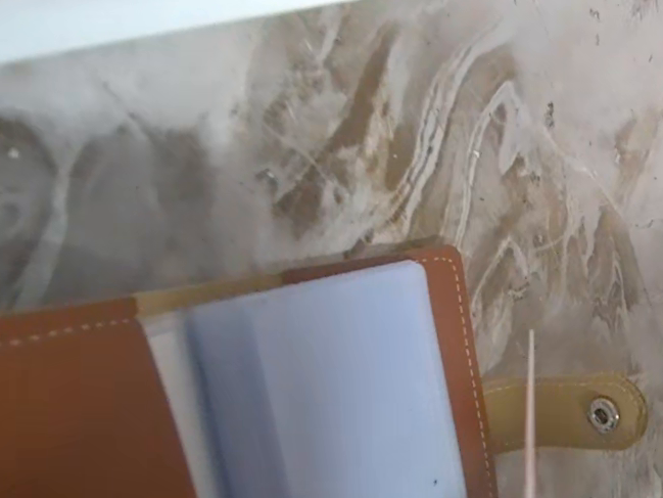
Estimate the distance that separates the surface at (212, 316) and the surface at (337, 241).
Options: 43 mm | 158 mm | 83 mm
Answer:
43 mm
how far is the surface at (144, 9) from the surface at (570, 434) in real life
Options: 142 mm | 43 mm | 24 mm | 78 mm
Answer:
142 mm
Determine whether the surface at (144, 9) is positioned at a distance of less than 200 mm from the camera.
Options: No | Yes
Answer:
Yes
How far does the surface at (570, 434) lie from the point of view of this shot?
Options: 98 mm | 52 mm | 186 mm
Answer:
186 mm
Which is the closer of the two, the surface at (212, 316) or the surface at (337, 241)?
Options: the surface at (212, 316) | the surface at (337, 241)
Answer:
the surface at (212, 316)
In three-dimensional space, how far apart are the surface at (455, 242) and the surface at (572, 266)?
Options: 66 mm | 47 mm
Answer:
66 mm
